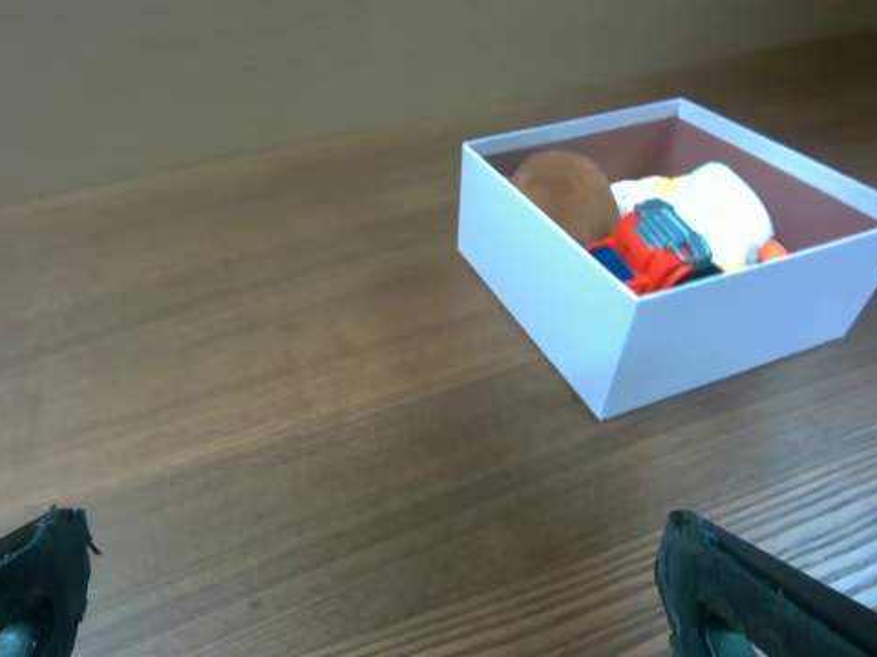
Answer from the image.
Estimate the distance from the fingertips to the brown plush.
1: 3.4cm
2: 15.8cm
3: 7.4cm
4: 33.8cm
4
